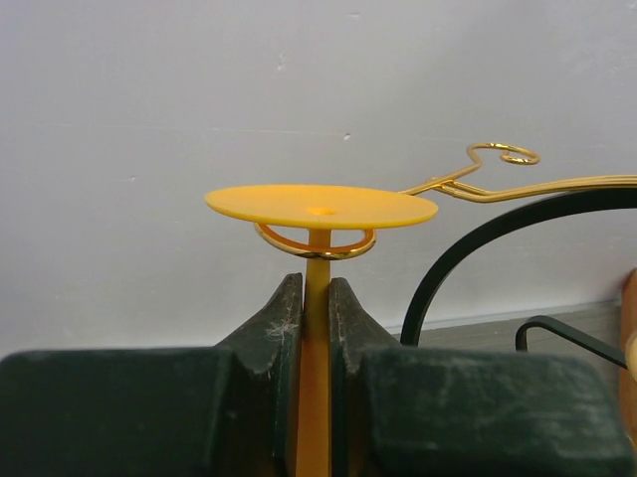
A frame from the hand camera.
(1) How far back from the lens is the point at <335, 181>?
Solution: about 39.0 cm
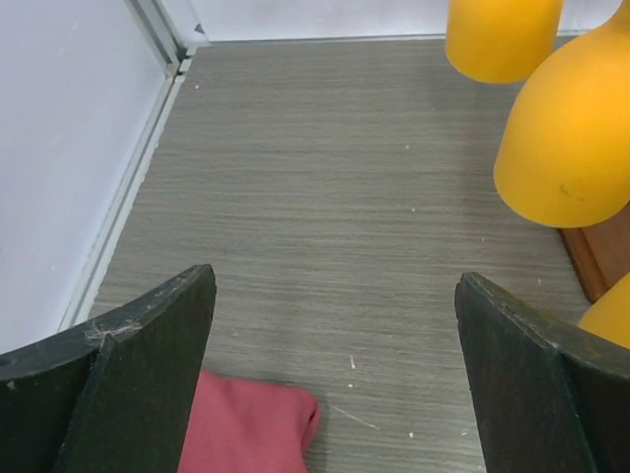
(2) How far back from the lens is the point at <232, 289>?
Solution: about 42.0 cm
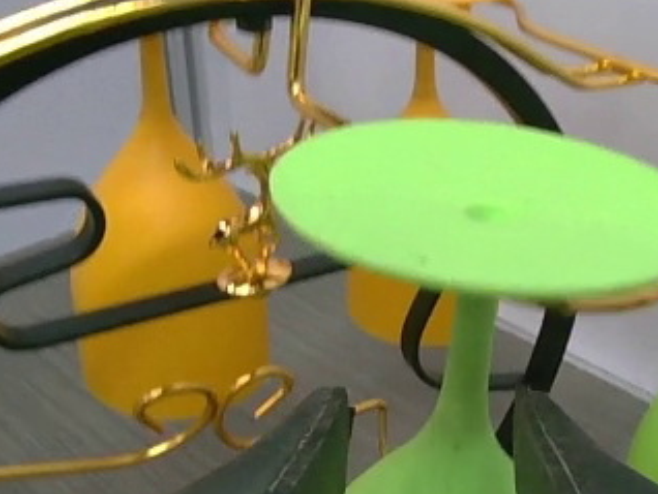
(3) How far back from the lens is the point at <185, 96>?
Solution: about 79.4 cm
